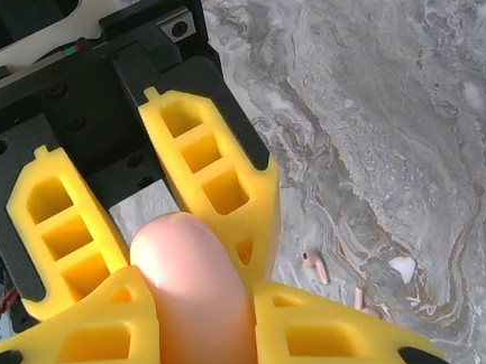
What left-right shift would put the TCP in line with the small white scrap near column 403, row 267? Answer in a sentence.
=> Centering the tool tip on the small white scrap near column 403, row 267 calls for a sideways translation of 15.9 centimetres right.
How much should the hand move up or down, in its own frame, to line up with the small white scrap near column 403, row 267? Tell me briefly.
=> You'd move 18.0 centimetres down.
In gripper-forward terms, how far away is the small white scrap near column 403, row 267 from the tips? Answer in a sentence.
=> The approach depth from the fingertips to the small white scrap near column 403, row 267 is about 20.2 centimetres.
